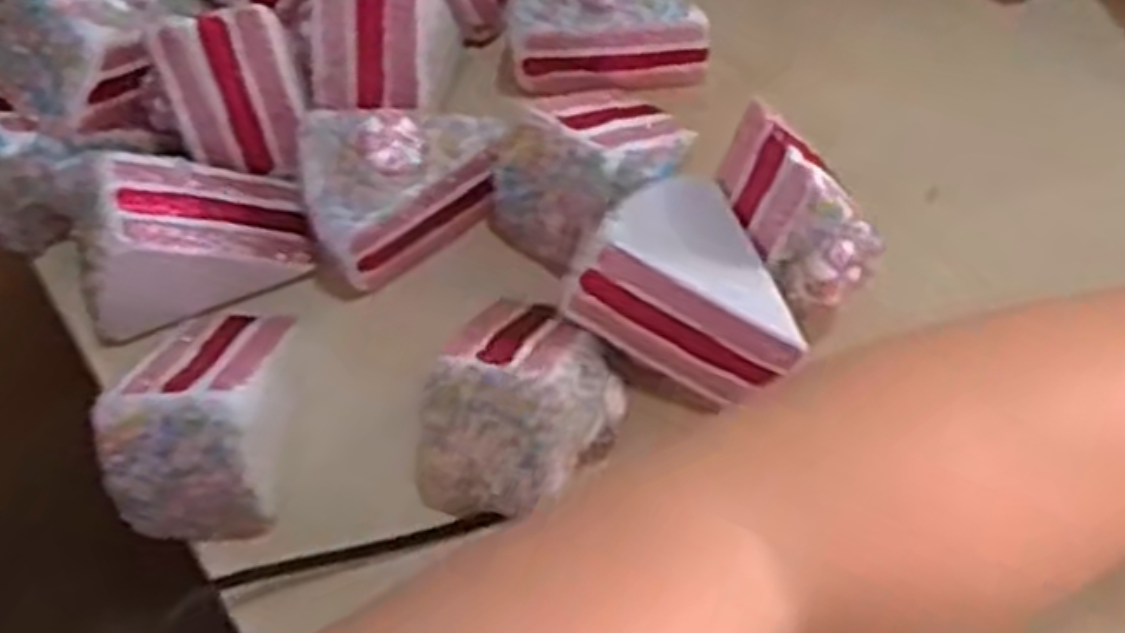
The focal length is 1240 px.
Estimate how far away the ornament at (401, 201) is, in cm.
52.4
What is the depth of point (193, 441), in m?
0.443
